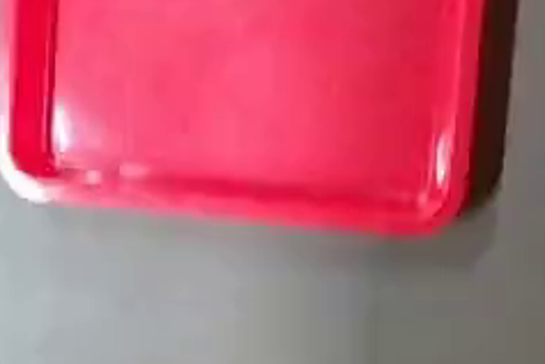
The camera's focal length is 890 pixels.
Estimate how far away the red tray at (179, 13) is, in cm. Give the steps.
Real span: about 32.8 cm
Edge pixels: (3, 3), (478, 31)
Span in the image = sqrt((478 - 3)^2 + (31 - 3)^2) = 476 px
Distance = focal length * real span / span in the image = 890 * 32.8 / 476 = 61.3 cm
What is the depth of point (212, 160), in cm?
63.6
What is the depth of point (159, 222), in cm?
64.9
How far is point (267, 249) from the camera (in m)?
0.637
